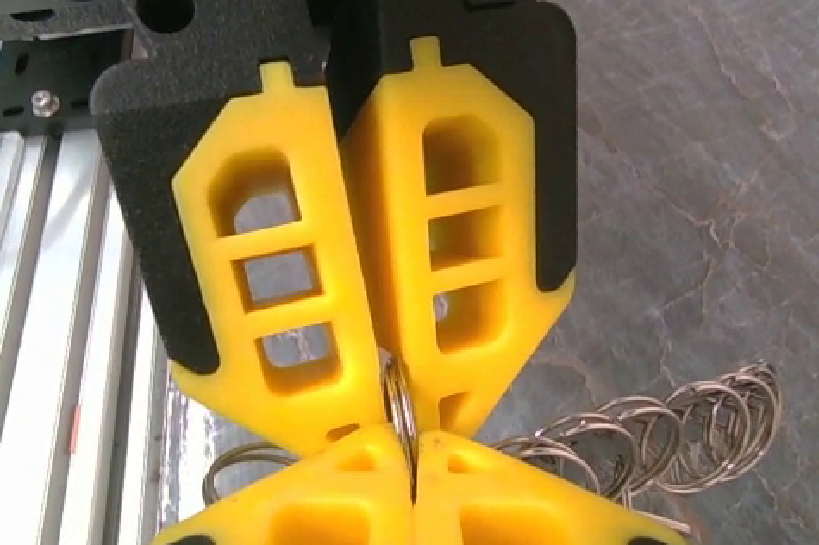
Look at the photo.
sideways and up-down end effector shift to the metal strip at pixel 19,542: left 146 millimeters, down 143 millimeters
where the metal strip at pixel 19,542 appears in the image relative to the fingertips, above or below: below
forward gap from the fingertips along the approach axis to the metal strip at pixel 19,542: 97 millimeters
